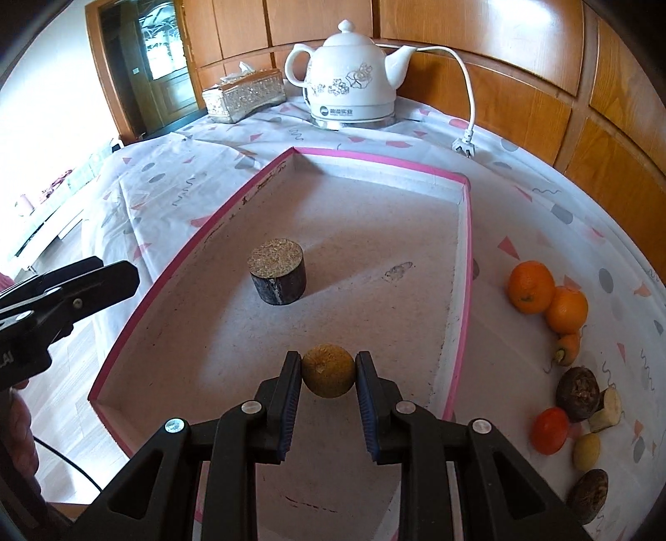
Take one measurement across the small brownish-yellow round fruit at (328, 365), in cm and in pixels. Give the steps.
True span ≈ 2.5 cm
Endpoints: (328, 343), (328, 398)
Span in pixels = 398 − 343 = 55 px
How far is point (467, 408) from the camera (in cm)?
12.2
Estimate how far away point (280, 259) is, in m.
0.154
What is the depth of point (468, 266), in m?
0.143
